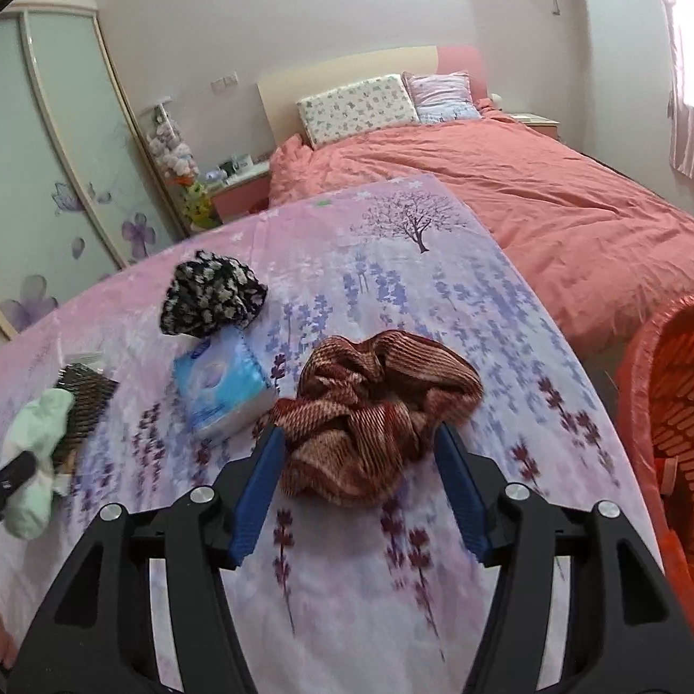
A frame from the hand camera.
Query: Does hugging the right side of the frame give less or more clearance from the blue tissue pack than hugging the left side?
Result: more
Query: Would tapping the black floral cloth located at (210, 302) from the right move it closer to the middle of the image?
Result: no
